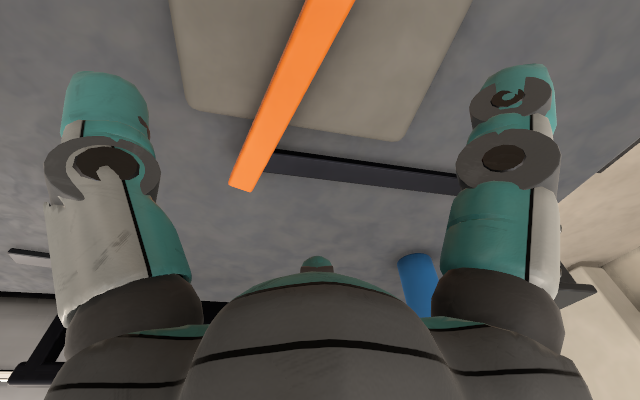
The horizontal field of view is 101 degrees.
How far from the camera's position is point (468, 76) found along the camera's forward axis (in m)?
0.28

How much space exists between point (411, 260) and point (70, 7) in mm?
564

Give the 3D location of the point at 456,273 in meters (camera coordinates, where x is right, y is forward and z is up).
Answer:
(0.031, 0.061, -0.017)

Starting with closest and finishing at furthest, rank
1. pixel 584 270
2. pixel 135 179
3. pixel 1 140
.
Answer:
pixel 135 179 < pixel 1 140 < pixel 584 270

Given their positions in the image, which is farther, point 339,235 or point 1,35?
point 339,235

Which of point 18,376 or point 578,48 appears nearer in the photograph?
point 578,48

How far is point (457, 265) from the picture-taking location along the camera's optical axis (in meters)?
0.06

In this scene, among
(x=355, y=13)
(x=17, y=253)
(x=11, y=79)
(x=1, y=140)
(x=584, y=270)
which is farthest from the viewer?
(x=584, y=270)

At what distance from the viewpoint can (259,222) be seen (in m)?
0.45

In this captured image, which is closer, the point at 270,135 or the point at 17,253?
the point at 270,135

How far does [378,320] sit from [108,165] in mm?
72

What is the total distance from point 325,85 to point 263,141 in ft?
0.27

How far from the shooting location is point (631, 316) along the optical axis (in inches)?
92.27

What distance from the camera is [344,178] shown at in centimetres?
36.2

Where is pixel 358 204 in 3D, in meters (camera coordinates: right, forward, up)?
(0.061, 0.419, -0.007)

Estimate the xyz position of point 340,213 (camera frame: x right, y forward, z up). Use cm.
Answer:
(3.4, 43.4, -2.2)

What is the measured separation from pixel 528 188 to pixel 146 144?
0.342 ft

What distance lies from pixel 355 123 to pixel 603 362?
3624 mm

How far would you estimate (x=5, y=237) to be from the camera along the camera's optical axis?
457 millimetres

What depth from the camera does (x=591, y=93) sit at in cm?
29.5

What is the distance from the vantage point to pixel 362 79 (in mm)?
249

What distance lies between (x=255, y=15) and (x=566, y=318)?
3.85m

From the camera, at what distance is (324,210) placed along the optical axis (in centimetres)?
42.8
